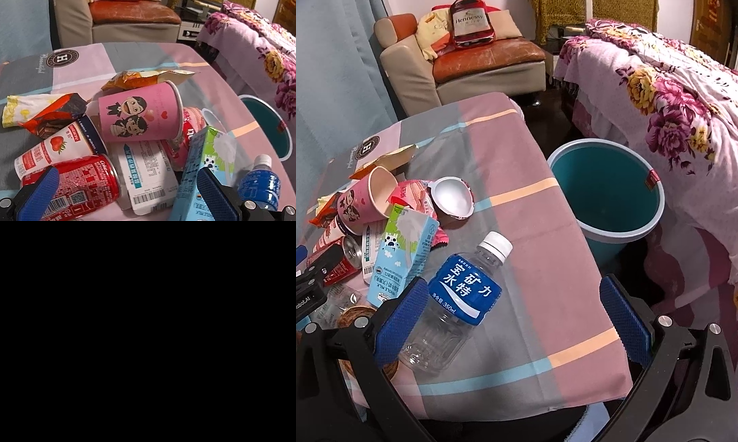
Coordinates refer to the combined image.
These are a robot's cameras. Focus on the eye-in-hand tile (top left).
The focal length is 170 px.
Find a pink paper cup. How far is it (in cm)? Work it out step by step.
Location: (139, 114)
Edge pixels: (101, 124), (183, 107)
Apparent span = sqrt((183 - 101)**2 + (124 - 107)**2) = 84 px
Actual span ~ 8.7 cm
Distance = focal length * actual span / apparent span = 170 * 8.7 / 84 = 17.6 cm
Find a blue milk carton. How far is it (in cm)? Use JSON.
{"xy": [188, 200], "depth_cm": 14.5}
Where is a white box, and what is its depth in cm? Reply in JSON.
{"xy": [148, 177], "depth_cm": 18.8}
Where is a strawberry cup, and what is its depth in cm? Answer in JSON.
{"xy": [54, 152], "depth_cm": 17.2}
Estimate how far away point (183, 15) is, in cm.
140.0
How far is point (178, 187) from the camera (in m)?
0.175
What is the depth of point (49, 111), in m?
0.185
